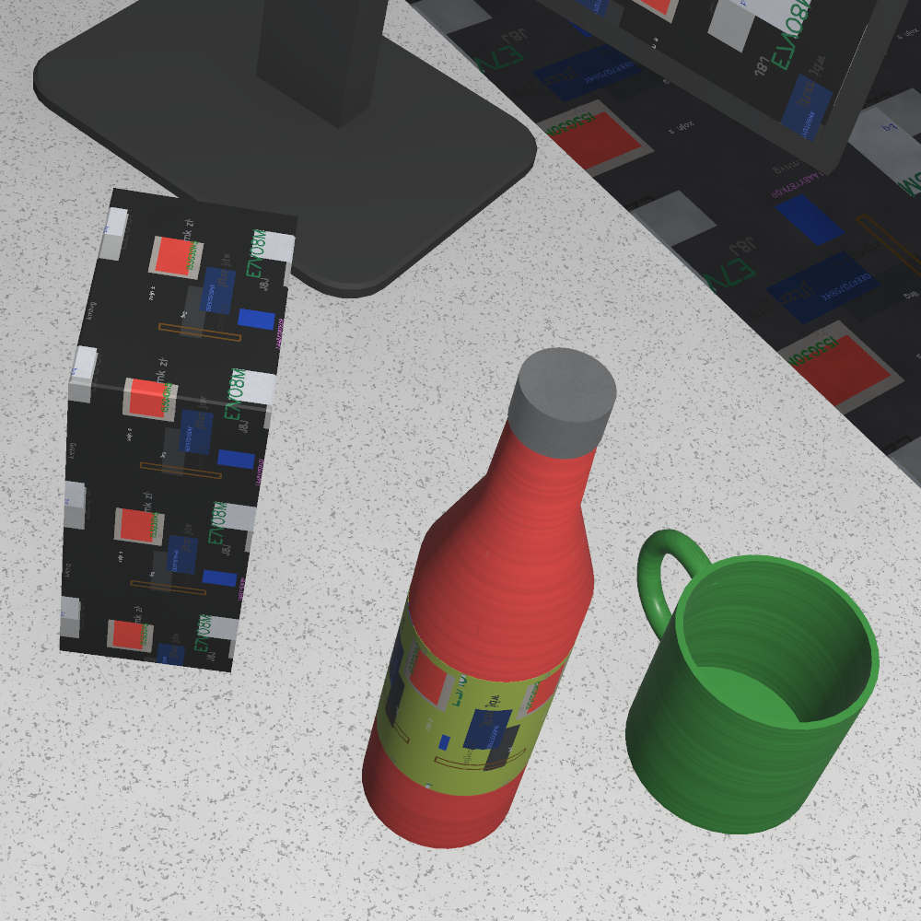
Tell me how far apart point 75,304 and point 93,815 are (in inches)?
10.35

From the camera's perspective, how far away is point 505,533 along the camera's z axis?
0.602 m

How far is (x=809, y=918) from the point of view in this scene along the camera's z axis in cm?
73.4

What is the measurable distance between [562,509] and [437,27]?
5.331 ft

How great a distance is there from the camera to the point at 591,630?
804 mm

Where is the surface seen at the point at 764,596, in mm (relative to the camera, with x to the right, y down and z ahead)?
(121, 54, 760)

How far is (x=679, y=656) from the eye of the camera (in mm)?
710

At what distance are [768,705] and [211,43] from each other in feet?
1.492

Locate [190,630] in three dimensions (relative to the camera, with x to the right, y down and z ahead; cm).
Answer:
(-10.4, 6.6, 73.7)

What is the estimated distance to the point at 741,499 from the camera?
0.867 meters

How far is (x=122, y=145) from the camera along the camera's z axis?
931 mm

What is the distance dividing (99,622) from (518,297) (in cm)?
29.0

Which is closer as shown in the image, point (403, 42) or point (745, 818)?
point (745, 818)

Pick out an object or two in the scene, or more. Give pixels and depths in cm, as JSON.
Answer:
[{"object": "bottle", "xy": [492, 616], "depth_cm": 61.7}]

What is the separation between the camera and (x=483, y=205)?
0.957 metres

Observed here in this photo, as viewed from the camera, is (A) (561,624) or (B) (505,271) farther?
(B) (505,271)

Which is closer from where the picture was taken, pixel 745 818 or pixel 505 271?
pixel 745 818

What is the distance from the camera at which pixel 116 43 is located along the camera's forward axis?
0.978 metres
